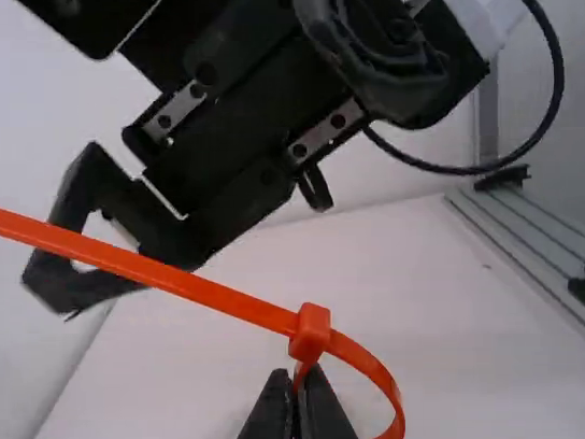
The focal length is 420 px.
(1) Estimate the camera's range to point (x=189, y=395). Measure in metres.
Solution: 0.517 m
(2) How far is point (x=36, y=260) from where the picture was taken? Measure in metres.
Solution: 0.117 m
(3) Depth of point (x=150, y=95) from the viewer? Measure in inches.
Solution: 33.3 in
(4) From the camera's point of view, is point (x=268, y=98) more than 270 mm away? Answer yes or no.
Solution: no
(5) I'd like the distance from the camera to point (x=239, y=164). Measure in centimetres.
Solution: 17.8 cm
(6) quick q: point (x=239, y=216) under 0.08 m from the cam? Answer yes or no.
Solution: no
